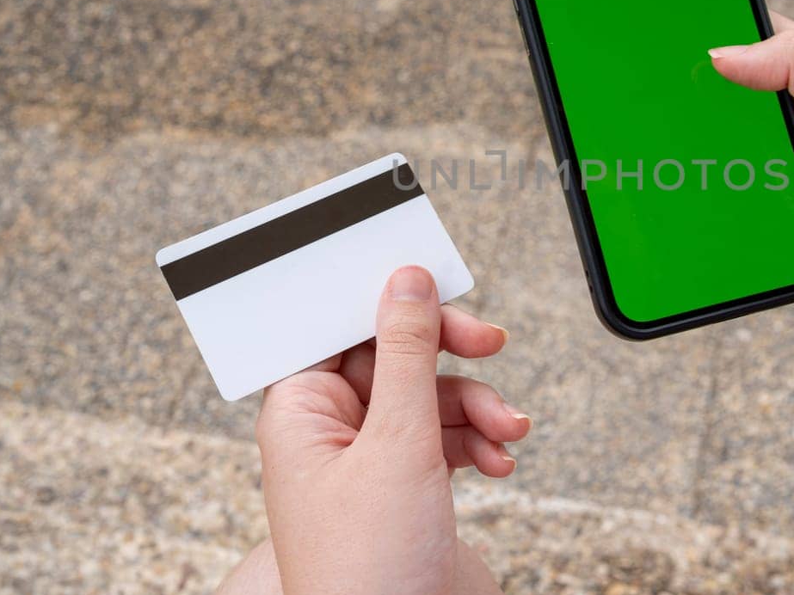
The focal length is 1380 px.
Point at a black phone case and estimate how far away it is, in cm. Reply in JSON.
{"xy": [555, 107], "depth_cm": 43.9}
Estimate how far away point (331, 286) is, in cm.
42.4
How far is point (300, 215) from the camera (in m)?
0.429
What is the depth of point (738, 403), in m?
0.612
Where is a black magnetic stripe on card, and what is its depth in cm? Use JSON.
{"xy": [289, 230], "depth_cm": 42.8}
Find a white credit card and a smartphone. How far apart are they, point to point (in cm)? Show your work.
White credit card: pixel (305, 272), depth: about 42.5 cm
Smartphone: pixel (655, 82), depth: about 44.9 cm
Gap across the image: about 12.4 cm
Depth gap = 44.9 - 42.5 = 2.4 cm
Distance = sqrt(gap across the image^2 + depth gap^2) = sqrt(12.4^2 + 2.4^2) = 12.6 cm
